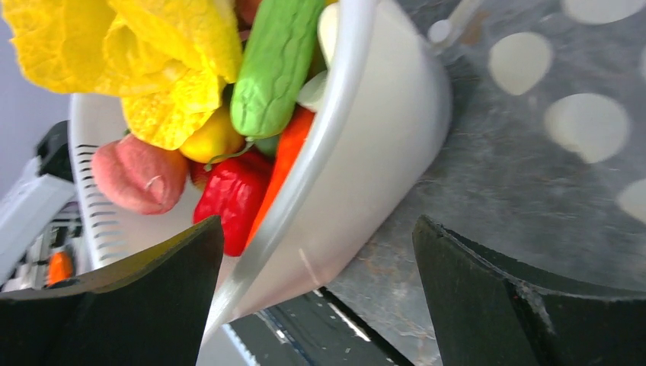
To line up with the white basket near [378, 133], the gripper must shift right.
Moving straight along its axis, the tool tip reaches the level of the white basket after 4 centimeters.
